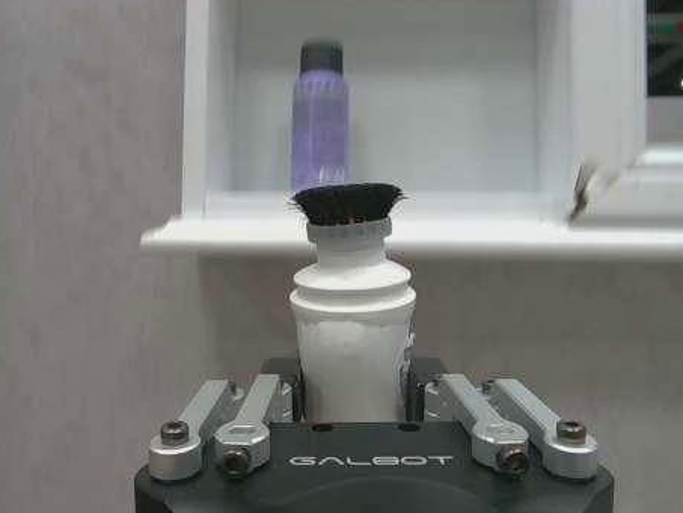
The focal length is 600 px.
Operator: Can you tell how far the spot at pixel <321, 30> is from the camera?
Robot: 53.1 centimeters
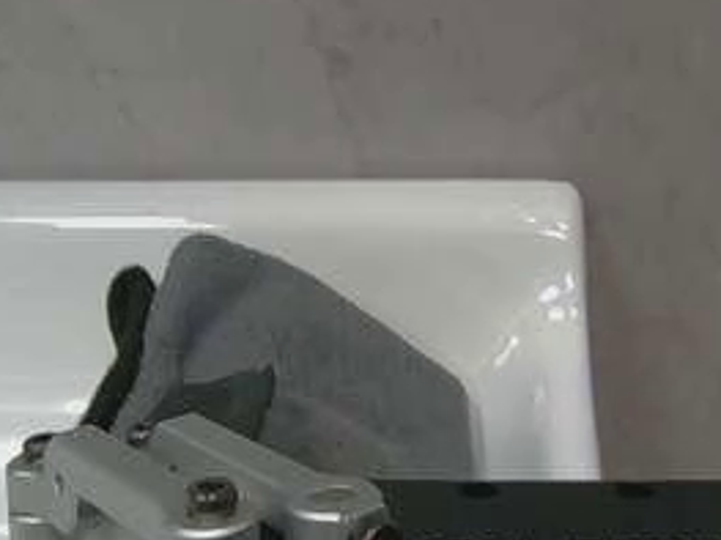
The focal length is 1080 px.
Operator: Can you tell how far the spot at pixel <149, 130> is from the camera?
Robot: 32.9 centimeters
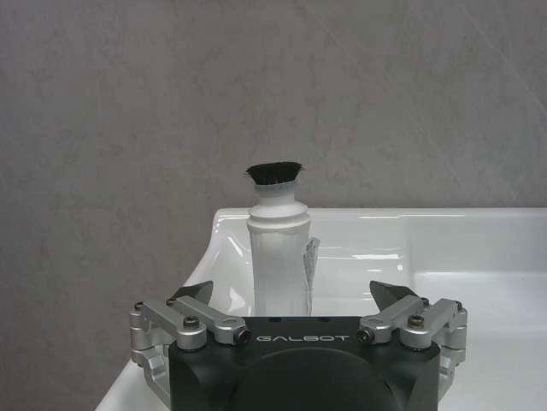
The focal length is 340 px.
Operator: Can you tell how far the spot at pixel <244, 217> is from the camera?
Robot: 38.5 centimeters
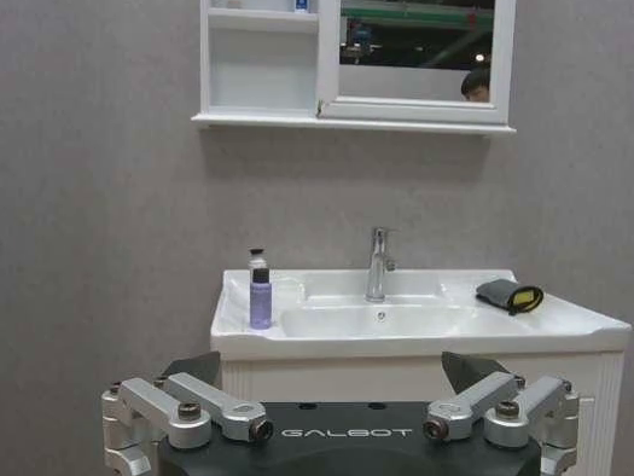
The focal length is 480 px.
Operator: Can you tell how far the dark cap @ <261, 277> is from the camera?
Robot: 95.7 centimeters
